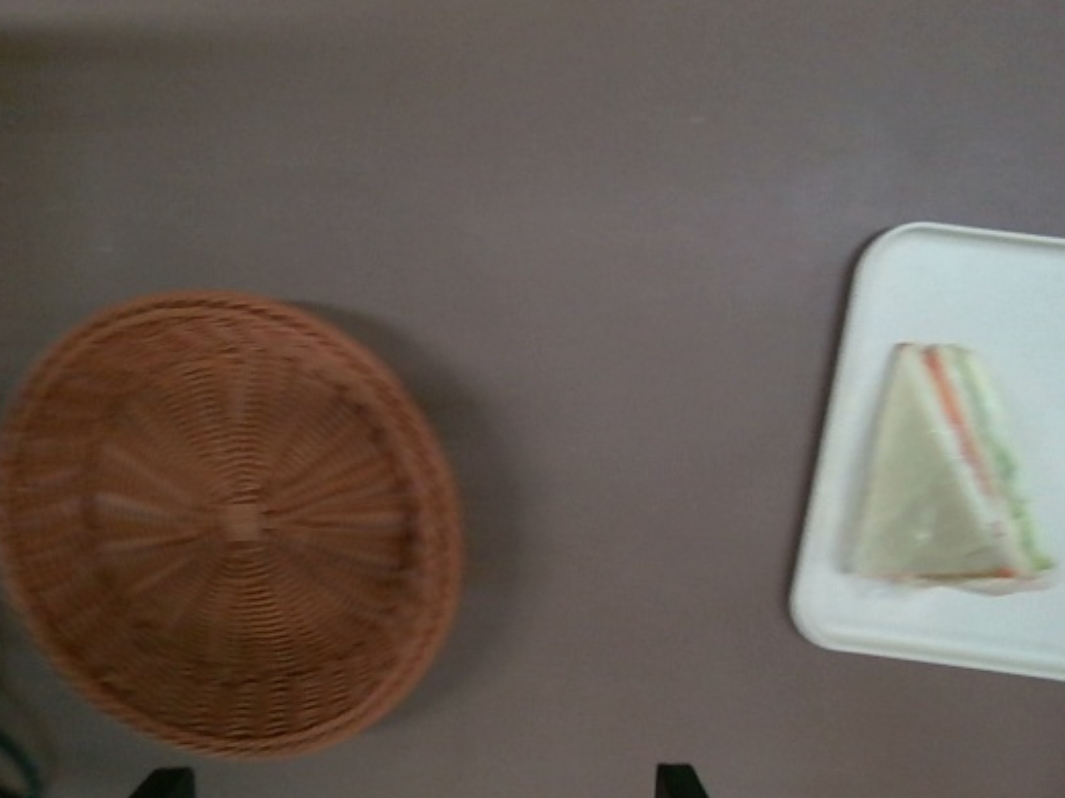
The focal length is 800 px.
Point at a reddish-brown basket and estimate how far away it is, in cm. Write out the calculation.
Pixel: (225, 506)
Opposite edges: (226, 293), (226, 753)
Span in the image = 753 - 293 = 460 px
Actual span ~ 28.6 cm
Depth = focal length * actual span / span in the image = 800 * 28.6 / 460 = 49.7 cm
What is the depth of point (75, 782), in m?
0.582
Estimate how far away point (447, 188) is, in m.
0.478
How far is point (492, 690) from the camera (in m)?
0.543
